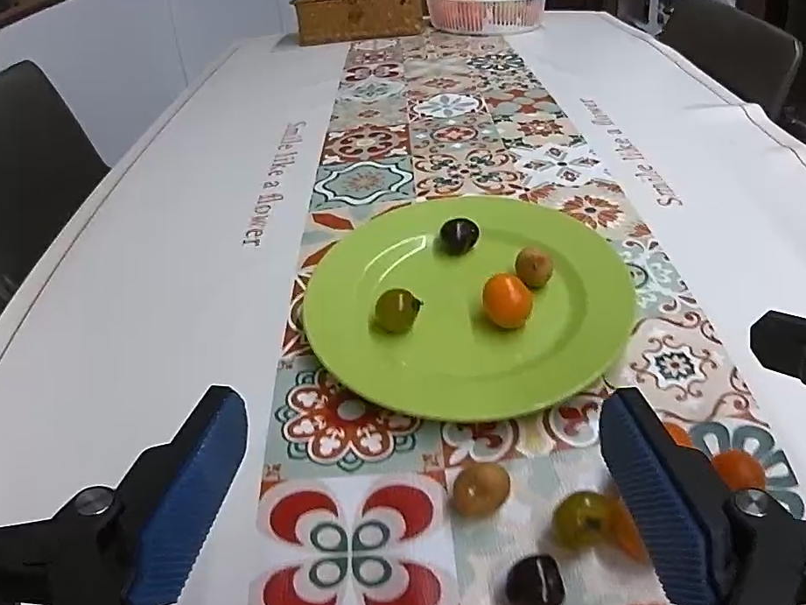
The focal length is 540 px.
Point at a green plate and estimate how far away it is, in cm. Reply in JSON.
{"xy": [455, 369], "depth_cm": 31.7}
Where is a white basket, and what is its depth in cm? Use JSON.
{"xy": [465, 5], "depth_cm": 95.4}
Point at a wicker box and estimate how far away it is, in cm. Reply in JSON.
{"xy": [367, 9], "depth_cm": 99.2}
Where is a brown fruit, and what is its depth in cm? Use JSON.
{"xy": [484, 483], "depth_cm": 23.2}
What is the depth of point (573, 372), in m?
0.290
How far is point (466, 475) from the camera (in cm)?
23.8
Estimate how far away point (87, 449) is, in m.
0.280
